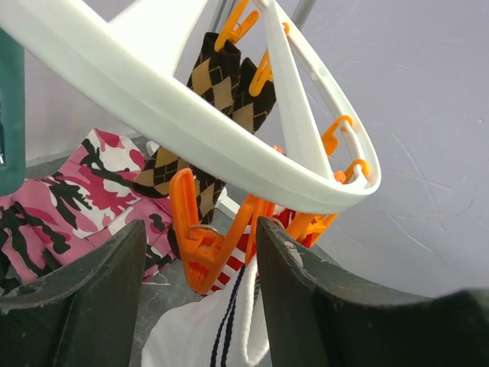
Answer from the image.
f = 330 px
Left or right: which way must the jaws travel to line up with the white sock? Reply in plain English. Right, I think.
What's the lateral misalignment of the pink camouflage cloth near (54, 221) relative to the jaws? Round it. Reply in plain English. Maybe 9 inches left.
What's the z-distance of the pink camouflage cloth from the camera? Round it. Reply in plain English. I'd say 19 inches.
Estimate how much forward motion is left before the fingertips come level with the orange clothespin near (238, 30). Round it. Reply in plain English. Around 11 inches to go.
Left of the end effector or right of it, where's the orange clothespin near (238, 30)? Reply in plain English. It's right for the orange clothespin near (238, 30).
